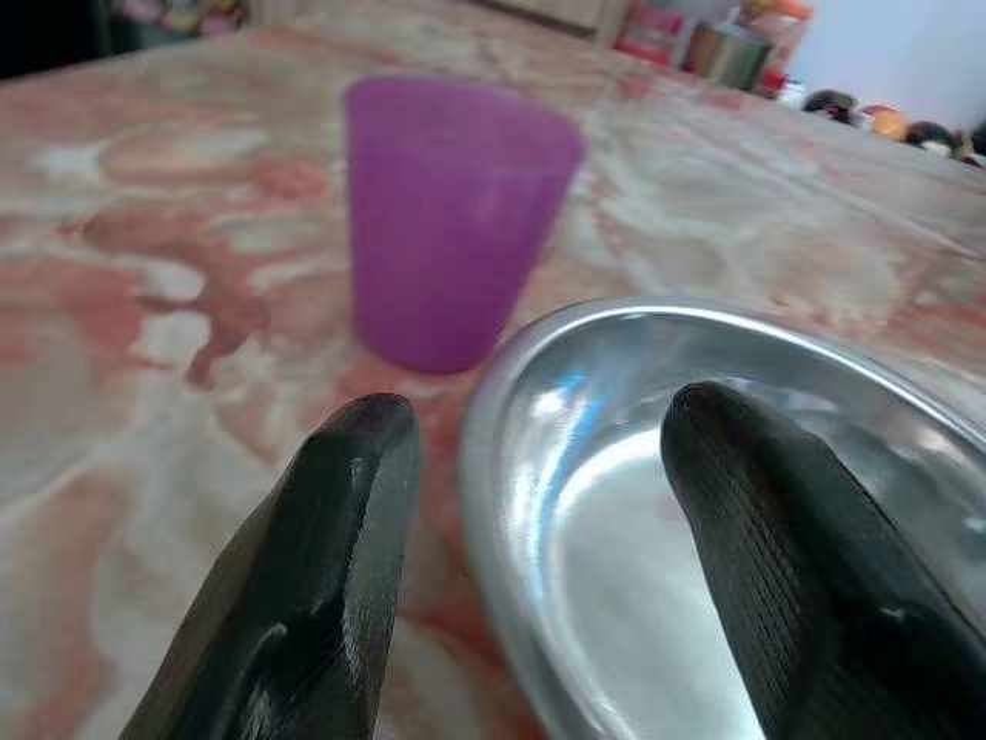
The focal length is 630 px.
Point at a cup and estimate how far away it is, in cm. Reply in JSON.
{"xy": [455, 215], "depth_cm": 15.6}
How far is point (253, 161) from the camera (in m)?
0.302
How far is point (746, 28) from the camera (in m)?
1.233
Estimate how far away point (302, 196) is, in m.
0.285
